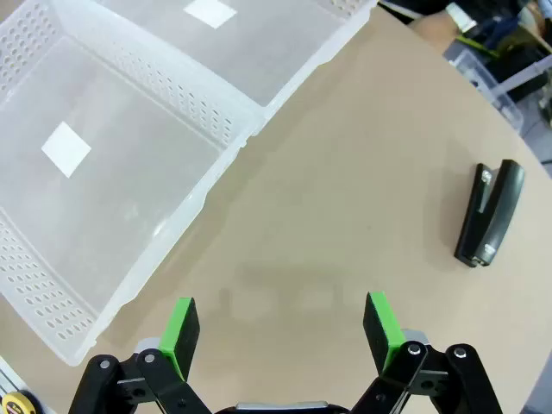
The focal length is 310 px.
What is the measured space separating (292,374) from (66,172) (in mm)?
275

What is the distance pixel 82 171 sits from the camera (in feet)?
0.803

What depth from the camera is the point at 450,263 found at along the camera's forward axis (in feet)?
0.953

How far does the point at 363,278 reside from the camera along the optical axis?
0.273 metres

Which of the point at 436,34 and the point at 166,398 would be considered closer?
the point at 166,398

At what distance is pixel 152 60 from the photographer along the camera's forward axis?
0.700ft

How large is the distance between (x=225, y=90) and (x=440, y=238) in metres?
0.248

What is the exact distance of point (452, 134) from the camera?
313 mm

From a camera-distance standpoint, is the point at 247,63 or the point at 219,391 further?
the point at 247,63

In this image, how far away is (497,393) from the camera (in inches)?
11.10

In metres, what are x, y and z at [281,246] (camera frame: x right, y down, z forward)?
(0.004, 0.028, 0.266)

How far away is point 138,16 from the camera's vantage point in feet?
0.899

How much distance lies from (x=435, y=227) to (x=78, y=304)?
34.6cm

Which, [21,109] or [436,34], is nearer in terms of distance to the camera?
[21,109]

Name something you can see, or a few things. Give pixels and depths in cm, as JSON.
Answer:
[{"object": "small black stapler", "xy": [490, 216], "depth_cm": 26.1}]

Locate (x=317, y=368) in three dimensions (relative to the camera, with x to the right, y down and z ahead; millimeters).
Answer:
(37, 139, 256)

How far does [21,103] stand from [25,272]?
7.36 inches

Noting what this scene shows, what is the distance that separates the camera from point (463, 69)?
54.35 inches
